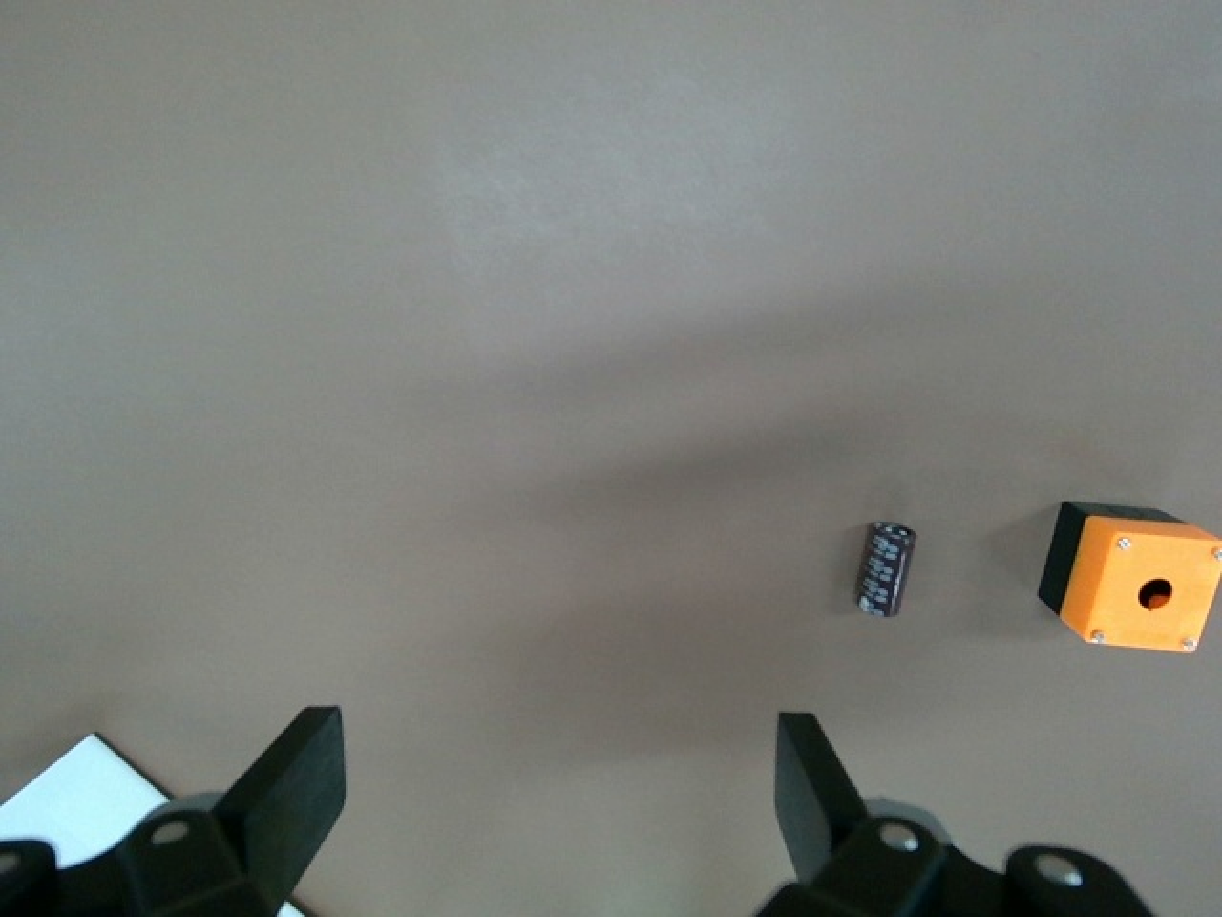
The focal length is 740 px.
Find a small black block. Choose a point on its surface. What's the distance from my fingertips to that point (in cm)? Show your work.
Where the fingertips would meet: at (567, 730), depth ~ 16.4 cm
Small black block: at (888, 570), depth ~ 50.9 cm
Forward = object depth - fingertip depth = 50.9 - 16.4 = 34.5 cm
Right of the fingertips ~ 19.9 cm
Down from the fingertips ~ 1.5 cm
Straight-line distance = sqrt(forward**2 + right**2 + down**2) = sqrt(34.5**2 + 19.9**2 + 1.5**2) = 39.9 cm
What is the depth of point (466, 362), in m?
0.510
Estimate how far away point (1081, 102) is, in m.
0.446
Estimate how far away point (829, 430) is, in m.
0.510
